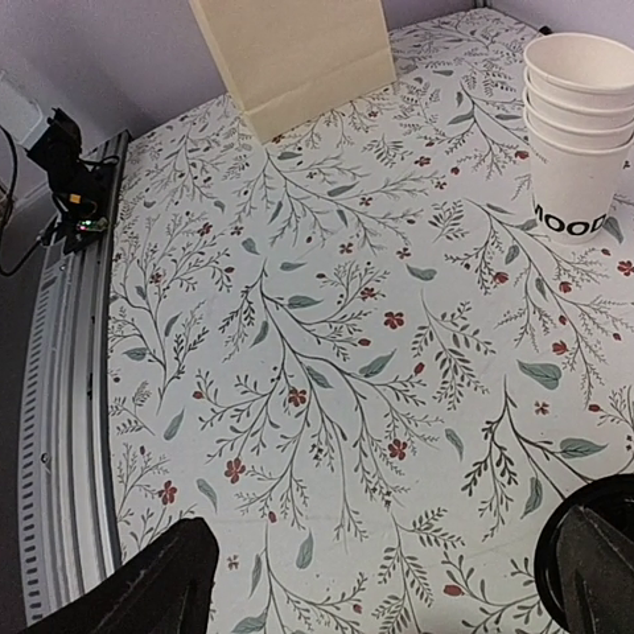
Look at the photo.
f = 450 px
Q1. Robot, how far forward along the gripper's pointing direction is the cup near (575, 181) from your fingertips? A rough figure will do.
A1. About 24cm

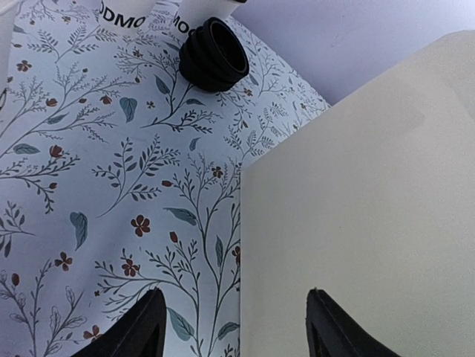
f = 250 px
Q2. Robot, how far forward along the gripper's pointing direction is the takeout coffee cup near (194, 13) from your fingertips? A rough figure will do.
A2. About 31cm

